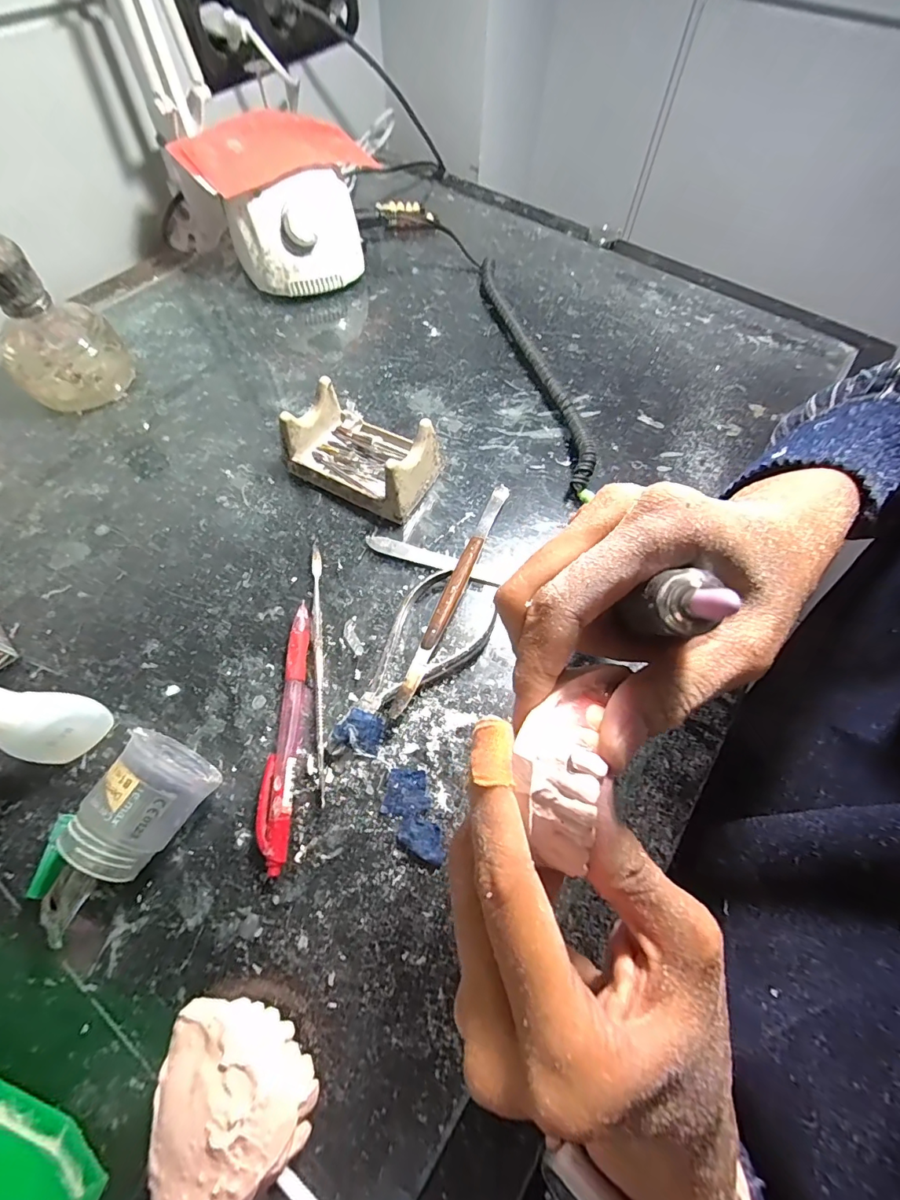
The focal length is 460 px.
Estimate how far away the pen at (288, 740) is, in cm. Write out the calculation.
Edge pixels: (301, 603), (267, 874)
Real size across the line of sight ≈ 14.6 cm
Size in pixels = √((301 - 267)² + (874 - 603)²) = 273 px
Depth = focal length × real size / size in pixels = 460 × 14.6 / 273 = 24.6 cm
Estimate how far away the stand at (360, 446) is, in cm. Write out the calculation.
Edge pixels: (281, 412), (434, 482)
Real size across the line of sight ≈ 11.5 cm
Size in pixels = √((434 - 281)² + (482 - 412)²) = 168 px
Depth = focal length × real size / size in pixels = 460 × 11.5 / 168 = 31.5 cm
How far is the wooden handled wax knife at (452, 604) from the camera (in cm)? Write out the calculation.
Edge pixels: (503, 485), (392, 726)
Real size across the line of sight ≈ 16.3 cm
Size in pixels = √((503 - 392)² + (726 - 485)²) = 265 px
Depth = focal length × real size / size in pixels = 460 × 16.3 / 265 = 28.3 cm
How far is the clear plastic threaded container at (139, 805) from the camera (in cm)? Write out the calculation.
Edge pixels: (183, 744), (88, 876)
Real size across the line of sight ≈ 7.4 cm
Size in pixels = √((183 - 88)² + (876 - 744)²) = 163 px
Depth = focal length × real size / size in pixels = 460 × 7.4 / 163 = 20.9 cm
